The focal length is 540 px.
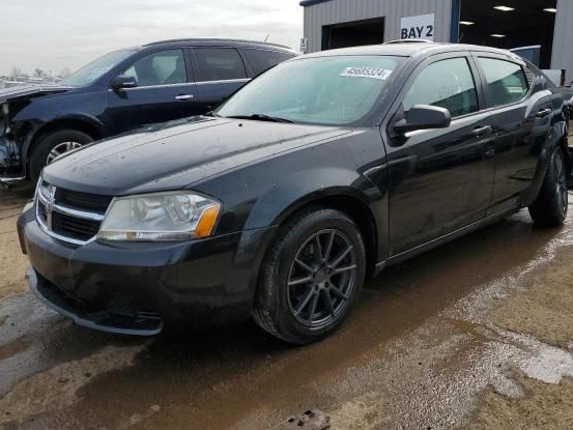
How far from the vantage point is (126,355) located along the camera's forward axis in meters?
2.80

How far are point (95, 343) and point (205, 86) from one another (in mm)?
4373

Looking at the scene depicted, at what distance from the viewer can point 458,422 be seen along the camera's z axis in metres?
2.24

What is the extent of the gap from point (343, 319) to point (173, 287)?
107 centimetres

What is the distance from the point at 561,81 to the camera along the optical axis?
14.1 meters

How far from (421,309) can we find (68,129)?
181 inches

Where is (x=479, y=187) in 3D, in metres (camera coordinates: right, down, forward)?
(1.31, -0.19, 3.69)

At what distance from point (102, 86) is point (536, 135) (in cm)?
460

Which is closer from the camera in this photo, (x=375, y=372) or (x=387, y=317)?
(x=375, y=372)

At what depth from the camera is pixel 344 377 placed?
8.45 ft

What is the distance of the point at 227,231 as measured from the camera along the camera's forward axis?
7.83ft

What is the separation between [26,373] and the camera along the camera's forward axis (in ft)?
8.78

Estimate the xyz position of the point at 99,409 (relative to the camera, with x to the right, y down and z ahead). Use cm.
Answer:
(-81, 84, 237)

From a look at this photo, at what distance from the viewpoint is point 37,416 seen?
234 cm

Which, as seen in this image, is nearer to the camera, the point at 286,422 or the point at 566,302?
the point at 286,422

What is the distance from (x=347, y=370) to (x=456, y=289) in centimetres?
126

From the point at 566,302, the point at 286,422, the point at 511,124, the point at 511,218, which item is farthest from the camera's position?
the point at 511,218

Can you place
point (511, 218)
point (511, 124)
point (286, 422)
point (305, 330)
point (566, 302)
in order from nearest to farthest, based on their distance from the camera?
point (286, 422), point (305, 330), point (566, 302), point (511, 124), point (511, 218)

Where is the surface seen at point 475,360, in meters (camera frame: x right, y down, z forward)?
(0.93, 0.72, 2.70)

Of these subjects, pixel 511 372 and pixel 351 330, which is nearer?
pixel 511 372

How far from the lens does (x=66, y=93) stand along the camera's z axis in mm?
6082

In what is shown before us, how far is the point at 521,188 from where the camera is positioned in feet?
13.7

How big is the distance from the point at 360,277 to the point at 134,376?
4.16ft
